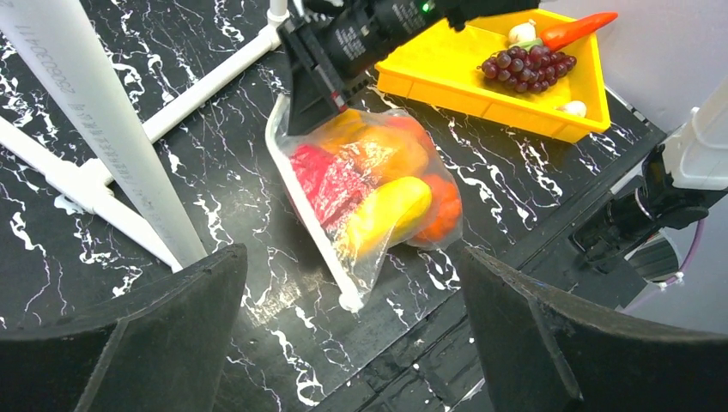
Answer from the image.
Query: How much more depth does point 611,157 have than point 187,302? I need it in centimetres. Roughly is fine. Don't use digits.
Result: Fifty-two centimetres
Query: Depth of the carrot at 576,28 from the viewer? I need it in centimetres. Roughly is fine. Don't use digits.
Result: Sixty-three centimetres
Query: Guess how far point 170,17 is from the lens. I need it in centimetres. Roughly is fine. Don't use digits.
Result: Fifty-nine centimetres
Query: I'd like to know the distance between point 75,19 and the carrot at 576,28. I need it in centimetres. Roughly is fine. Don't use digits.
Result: Seventy-four centimetres
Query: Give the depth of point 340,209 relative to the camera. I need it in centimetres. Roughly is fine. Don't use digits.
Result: Thirty-six centimetres
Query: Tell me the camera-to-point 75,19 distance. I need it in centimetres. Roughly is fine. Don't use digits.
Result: Thirteen centimetres
